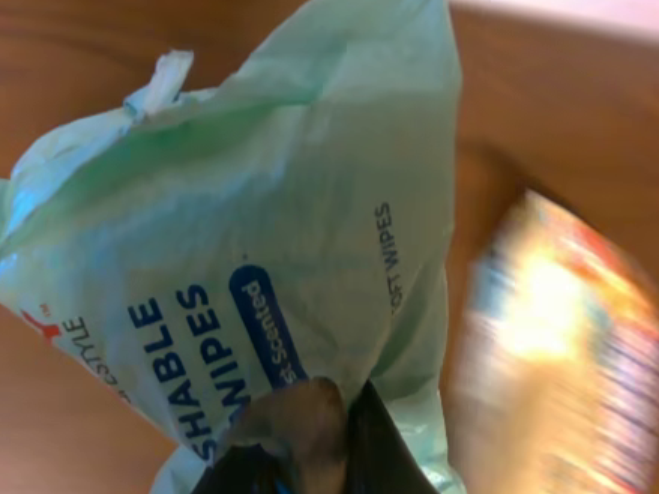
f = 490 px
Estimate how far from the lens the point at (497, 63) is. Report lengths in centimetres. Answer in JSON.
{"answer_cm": 32.3}
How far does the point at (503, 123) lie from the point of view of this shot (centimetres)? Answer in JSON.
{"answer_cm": 32.2}
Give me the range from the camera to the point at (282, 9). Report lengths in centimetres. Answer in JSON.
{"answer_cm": 25.2}
